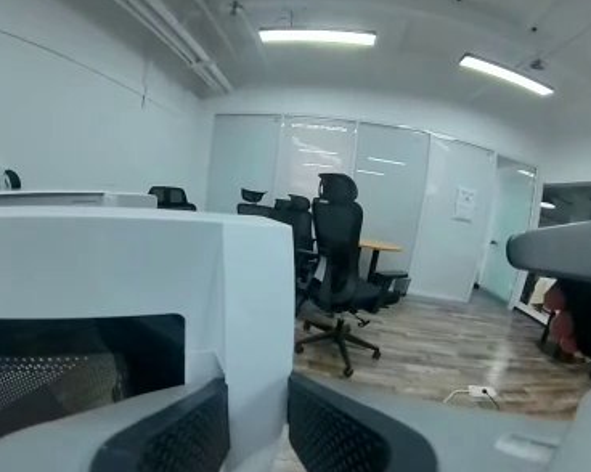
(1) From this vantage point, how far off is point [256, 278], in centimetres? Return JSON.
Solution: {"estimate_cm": 9.6}
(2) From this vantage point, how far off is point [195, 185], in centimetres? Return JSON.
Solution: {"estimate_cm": 346.9}
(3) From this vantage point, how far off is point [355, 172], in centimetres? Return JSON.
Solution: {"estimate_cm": 346.5}
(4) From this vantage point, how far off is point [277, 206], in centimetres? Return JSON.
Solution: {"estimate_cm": 330.8}
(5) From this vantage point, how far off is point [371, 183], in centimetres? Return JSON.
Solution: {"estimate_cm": 345.9}
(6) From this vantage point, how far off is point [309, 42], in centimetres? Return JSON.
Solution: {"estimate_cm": 325.8}
